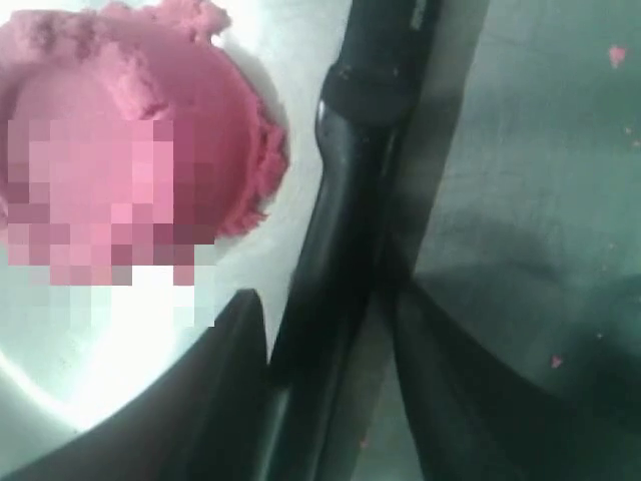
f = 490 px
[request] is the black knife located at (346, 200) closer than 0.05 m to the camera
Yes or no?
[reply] no
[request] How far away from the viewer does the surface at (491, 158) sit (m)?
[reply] approximately 0.102 m
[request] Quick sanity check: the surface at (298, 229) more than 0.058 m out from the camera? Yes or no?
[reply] yes
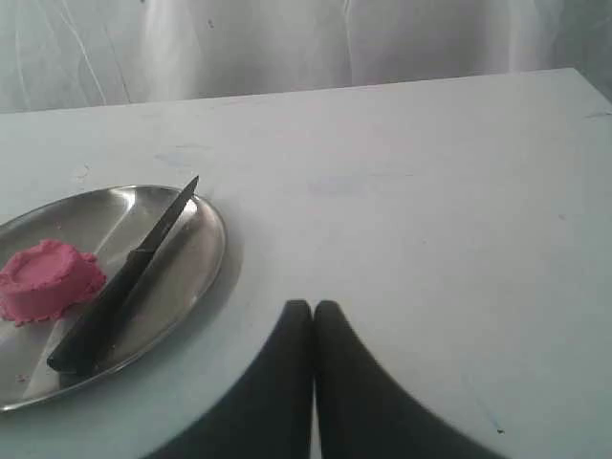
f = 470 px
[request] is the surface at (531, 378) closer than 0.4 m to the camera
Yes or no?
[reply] yes
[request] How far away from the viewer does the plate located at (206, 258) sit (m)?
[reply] approximately 0.404 m
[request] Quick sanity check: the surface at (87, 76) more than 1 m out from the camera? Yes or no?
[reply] no
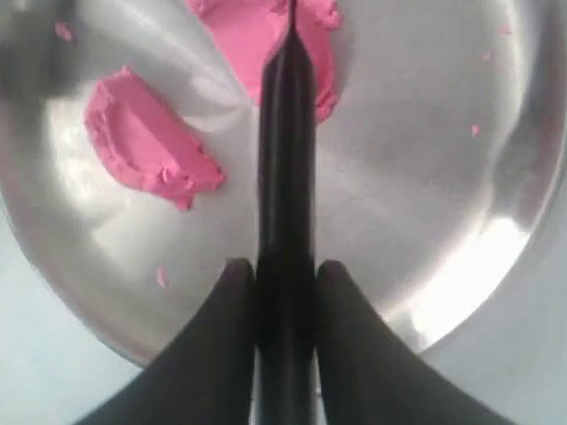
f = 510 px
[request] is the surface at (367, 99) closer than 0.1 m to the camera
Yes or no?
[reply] no
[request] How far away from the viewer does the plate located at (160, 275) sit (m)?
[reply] approximately 0.250 m
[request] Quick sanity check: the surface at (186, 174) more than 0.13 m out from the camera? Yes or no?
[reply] yes
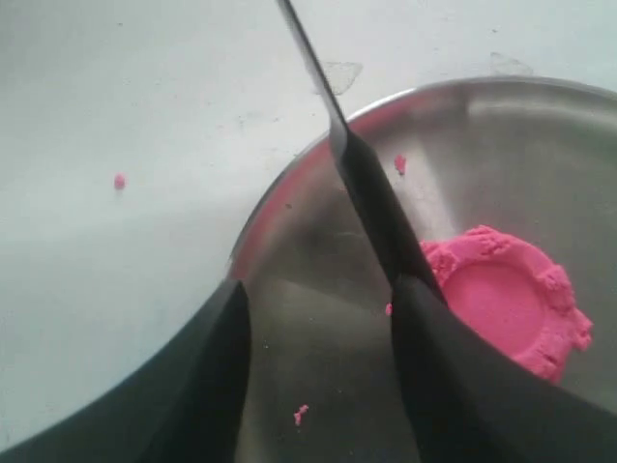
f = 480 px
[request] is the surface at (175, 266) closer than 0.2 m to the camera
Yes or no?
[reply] no
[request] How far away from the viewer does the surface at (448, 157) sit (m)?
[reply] approximately 0.240 m
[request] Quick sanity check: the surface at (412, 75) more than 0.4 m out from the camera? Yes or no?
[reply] no
